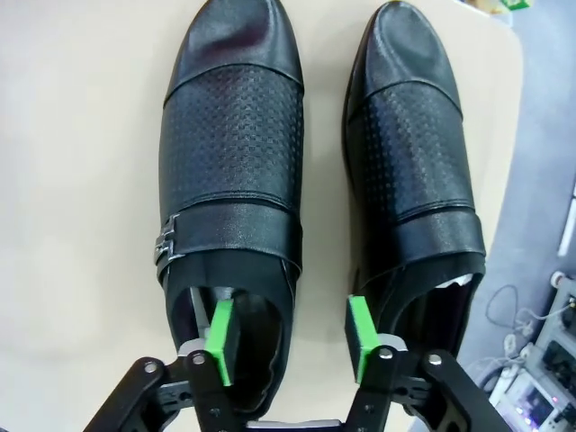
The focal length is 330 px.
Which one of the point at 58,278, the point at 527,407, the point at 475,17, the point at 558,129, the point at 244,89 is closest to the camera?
the point at 244,89

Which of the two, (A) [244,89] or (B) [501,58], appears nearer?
(A) [244,89]

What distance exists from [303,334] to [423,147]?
0.177 meters

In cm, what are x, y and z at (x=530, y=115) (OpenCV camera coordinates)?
(110.0, -48.6, 112.5)

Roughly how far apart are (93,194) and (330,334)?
0.222 m

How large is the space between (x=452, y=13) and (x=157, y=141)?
0.804ft

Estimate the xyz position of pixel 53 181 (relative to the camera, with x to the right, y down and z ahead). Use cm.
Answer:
(-18.1, -3.2, 20.5)

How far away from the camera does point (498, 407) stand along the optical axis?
1.709 m

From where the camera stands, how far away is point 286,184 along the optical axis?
159mm

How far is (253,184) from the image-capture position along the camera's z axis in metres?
0.150

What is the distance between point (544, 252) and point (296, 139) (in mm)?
1827

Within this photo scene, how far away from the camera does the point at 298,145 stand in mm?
172

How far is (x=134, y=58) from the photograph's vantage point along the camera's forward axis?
0.616 ft

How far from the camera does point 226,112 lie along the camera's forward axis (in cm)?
15.5

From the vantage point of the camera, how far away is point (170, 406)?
9.3 cm

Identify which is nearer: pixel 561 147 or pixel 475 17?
pixel 475 17

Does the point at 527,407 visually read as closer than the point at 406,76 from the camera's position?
No

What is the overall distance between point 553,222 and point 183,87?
1.858 meters

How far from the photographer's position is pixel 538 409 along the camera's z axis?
4.673 feet

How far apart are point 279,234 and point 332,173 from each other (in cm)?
9.3

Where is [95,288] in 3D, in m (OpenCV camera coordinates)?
(-0.159, 0.054, 0.234)

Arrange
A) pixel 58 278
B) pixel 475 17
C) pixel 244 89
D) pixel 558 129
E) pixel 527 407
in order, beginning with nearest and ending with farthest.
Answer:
pixel 244 89 → pixel 475 17 → pixel 58 278 → pixel 558 129 → pixel 527 407

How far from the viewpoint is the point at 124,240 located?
0.225 m
